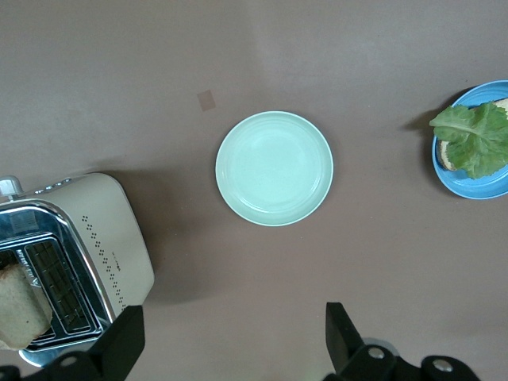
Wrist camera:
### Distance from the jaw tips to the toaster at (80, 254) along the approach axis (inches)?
About 8.9 inches.

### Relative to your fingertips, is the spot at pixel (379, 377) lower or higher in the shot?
Lower.

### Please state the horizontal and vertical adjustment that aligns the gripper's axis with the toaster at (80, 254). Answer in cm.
Left: 21.6 centimeters, down: 3.6 centimeters.

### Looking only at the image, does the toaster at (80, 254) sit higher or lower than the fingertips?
Higher.

